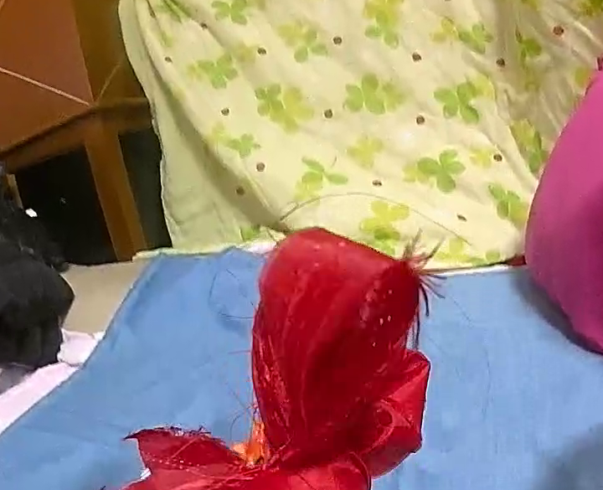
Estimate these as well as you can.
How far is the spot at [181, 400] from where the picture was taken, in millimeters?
Approximately 567 millimeters.
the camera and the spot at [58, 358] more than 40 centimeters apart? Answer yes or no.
Yes.
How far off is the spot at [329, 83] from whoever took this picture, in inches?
Approximately 44.0 inches.
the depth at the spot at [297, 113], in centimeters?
Approximately 113.4 centimeters.
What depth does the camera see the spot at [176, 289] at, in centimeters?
Approximately 84.6 centimeters.
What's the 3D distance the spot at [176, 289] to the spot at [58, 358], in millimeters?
Approximately 250 millimeters.
